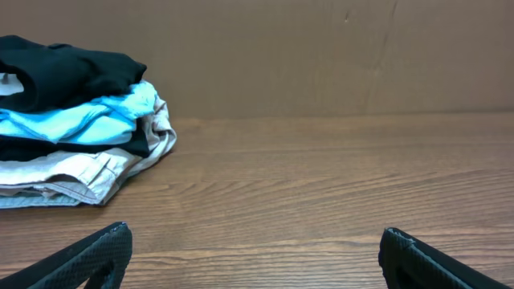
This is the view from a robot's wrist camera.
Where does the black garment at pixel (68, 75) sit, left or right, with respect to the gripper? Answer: Left.
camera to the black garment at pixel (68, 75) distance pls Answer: 12.2 inches.
